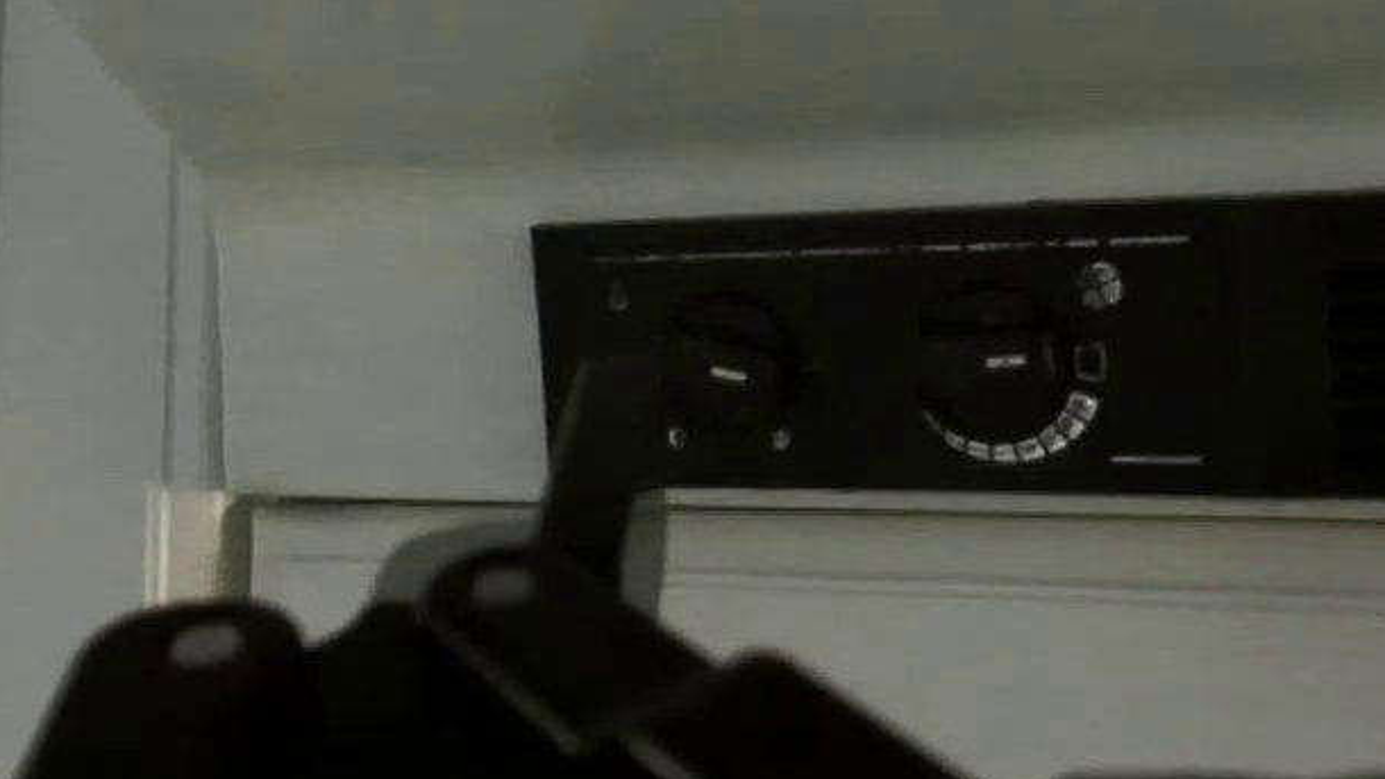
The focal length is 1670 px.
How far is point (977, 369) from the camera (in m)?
0.287
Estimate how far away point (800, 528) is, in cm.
31.4
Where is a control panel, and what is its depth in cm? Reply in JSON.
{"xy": [870, 357], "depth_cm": 29.8}
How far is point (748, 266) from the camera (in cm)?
30.5
